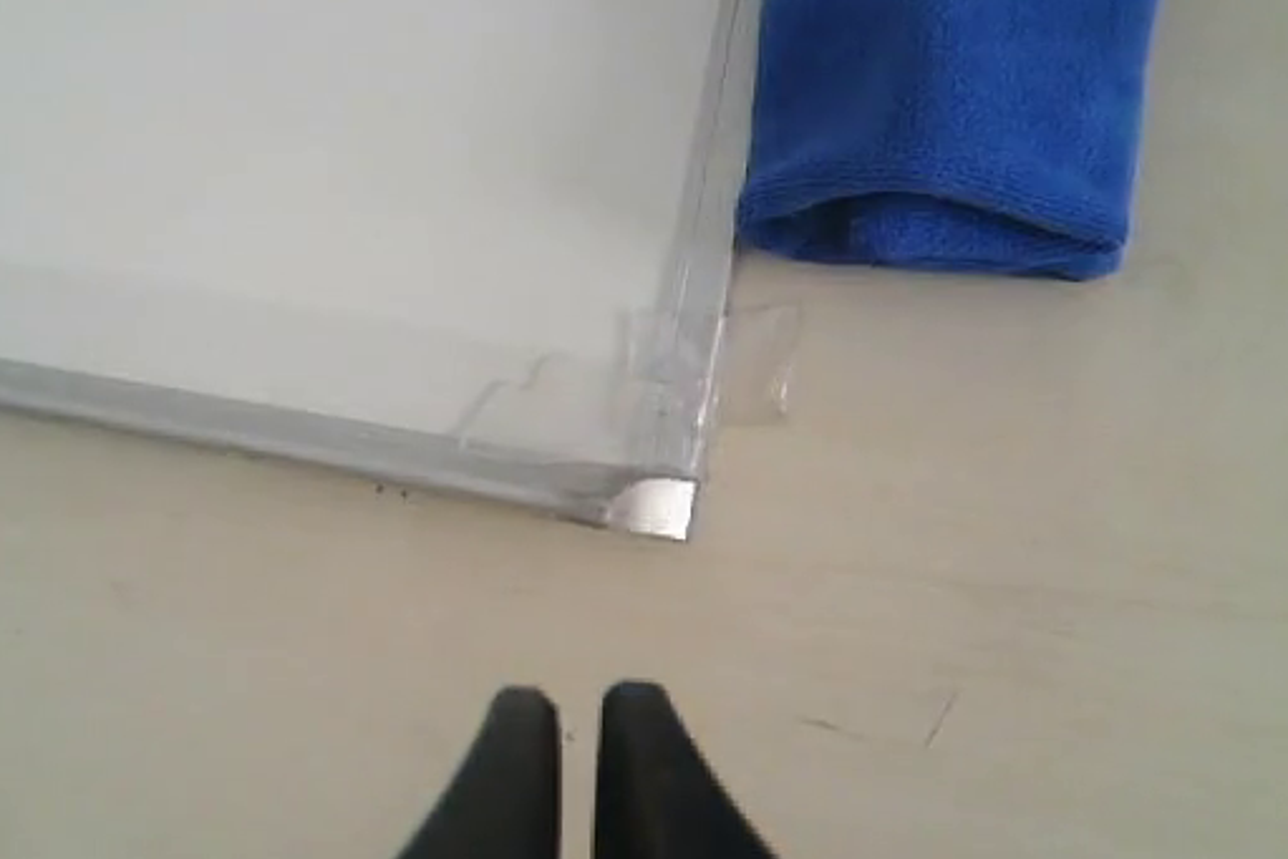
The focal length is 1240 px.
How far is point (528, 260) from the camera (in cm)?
31.3
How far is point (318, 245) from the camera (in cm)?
32.8
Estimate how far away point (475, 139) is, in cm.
32.0
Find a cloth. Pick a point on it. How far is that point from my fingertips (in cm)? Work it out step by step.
Where the fingertips would meet: at (580, 774), depth ≈ 12.0 cm
Cloth: at (956, 66), depth ≈ 25.3 cm
Forward = object depth - fingertip depth = 25.3 - 12.0 = 13.3 cm
Right of the fingertips ≈ 7.6 cm
Down from the fingertips ≈ -10.9 cm
Distance = √(forward² + right² + down²) = √(13.3² + 7.6² + (-10.9)²) = 18.8 cm
